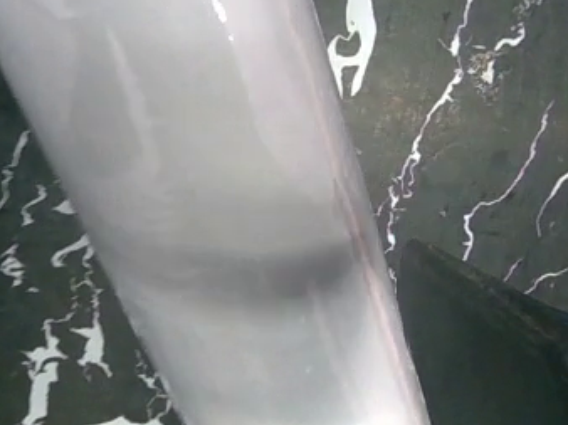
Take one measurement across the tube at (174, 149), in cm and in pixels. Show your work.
Actual size ≈ 5.5 cm
Opposite edges: (72, 201), (327, 72)
Apparent size = √((327 − 72)² + (201 − 72)²) = 286 px
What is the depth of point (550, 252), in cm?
23.4
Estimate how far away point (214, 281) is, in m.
0.145
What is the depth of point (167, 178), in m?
0.134
